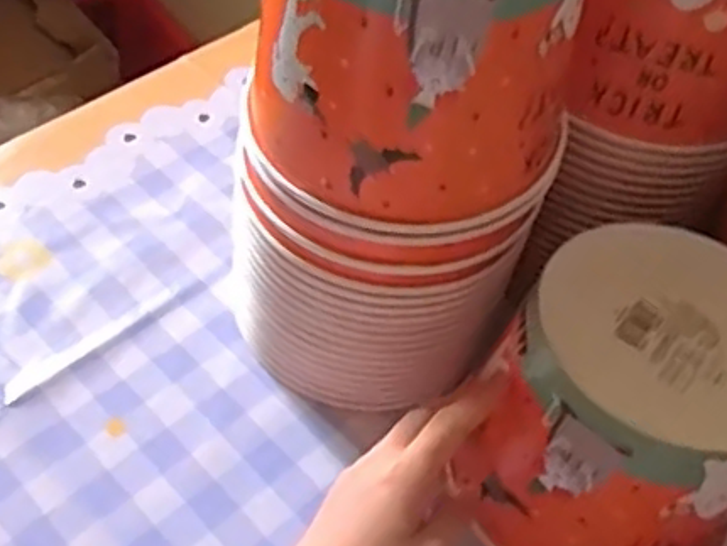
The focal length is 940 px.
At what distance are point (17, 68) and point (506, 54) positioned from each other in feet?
2.89

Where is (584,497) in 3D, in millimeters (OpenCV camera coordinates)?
(103, 105, 455)

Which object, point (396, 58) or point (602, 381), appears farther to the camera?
point (602, 381)

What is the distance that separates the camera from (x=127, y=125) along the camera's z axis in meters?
0.68

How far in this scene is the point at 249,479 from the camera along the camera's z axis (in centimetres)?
52.0

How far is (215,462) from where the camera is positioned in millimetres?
526

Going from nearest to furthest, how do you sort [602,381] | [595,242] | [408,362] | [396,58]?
[396,58], [602,381], [595,242], [408,362]

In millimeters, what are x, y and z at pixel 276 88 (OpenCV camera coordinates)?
(-41, -85, 430)

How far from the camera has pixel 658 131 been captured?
0.51 m

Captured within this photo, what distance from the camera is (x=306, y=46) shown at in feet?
1.30

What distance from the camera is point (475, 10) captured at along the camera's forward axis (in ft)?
1.20

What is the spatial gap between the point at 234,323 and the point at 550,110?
9.97 inches

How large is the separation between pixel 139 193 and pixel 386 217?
10.54 inches

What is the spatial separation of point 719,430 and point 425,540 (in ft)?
0.45

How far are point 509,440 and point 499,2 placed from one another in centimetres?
23.7

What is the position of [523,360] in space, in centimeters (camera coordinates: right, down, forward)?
(7.6, 4.2, 46.0)

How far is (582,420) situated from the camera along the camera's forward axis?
43.2 centimetres

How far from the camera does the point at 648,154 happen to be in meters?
0.52

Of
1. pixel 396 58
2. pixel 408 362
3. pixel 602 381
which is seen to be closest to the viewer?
pixel 396 58

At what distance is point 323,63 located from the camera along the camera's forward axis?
1.293 ft

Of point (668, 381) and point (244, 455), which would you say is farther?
point (244, 455)

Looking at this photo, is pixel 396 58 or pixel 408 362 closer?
pixel 396 58

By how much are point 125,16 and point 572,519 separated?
91.7 centimetres
